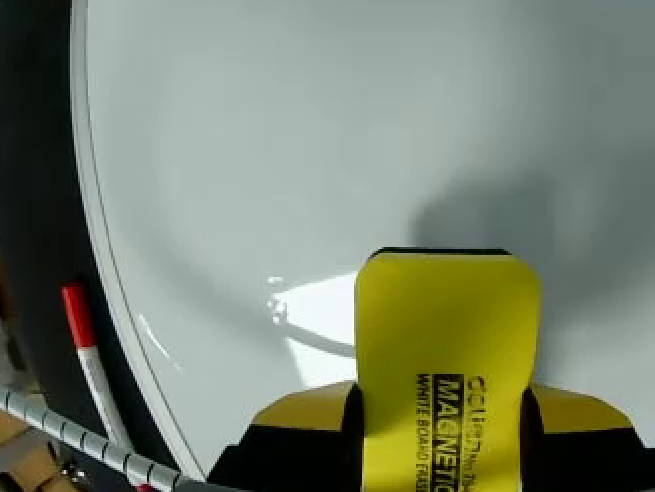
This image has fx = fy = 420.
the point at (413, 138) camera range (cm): 15.1
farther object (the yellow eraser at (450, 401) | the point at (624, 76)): point at (624, 76)
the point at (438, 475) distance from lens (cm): 9.7
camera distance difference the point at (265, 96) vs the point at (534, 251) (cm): 2.6
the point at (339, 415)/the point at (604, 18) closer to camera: point at (339, 415)
